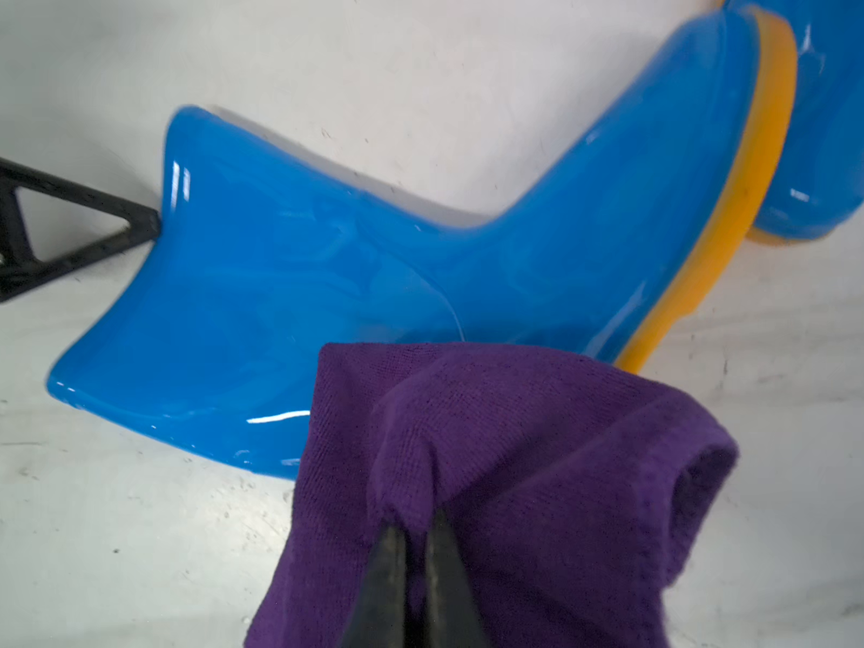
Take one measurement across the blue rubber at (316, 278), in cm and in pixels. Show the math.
Actual size ~ 30.7 cm
Edges: (103, 317), (713, 207)
Size in the image = sqrt((713 - 103)**2 + (317 - 207)**2) = 620 px
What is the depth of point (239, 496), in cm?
20.4
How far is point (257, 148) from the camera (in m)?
0.21
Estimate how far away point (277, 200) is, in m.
0.21
